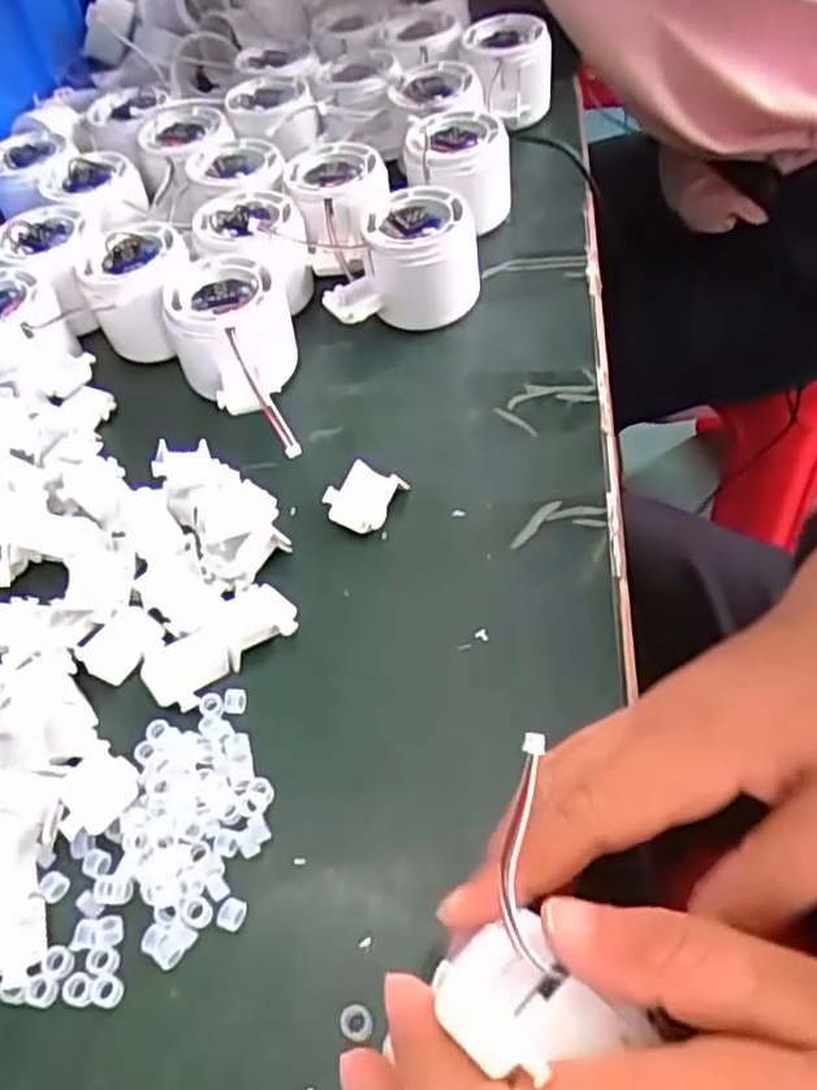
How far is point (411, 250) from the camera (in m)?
0.41
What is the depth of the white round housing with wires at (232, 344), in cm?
40.6
